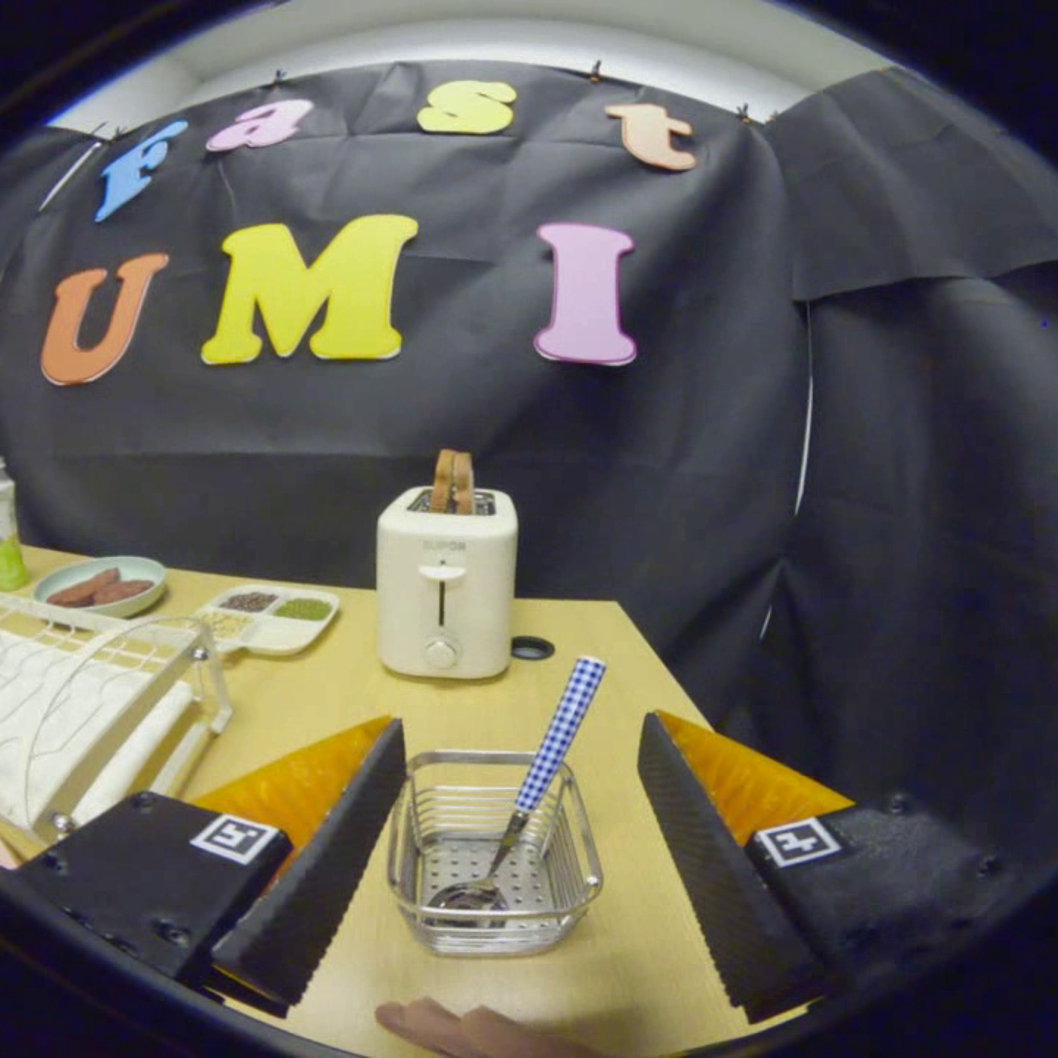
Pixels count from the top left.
Q1. Suppose a robot must pull the divided snack tray located at x=265, y=619, not push it, so it lines up with the image centre. Which side of the divided snack tray located at x=265, y=619 should the gripper hold, right or left?
A1. right

Q2. If a grasp were aimed at the exact centre of this view, on which side of the divided snack tray located at x=265, y=619 would the gripper close, left or right?
A2. right

